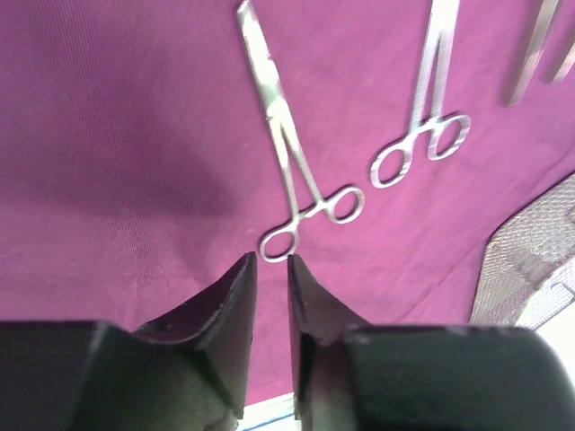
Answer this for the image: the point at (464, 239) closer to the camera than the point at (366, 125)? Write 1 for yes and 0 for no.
0
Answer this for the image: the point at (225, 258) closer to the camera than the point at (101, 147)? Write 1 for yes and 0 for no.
0
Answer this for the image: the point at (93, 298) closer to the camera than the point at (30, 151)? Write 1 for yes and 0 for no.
0
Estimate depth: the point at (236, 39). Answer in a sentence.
The depth is 4.7 inches.
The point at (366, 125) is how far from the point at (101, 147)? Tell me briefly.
Roughly 4.7 inches.
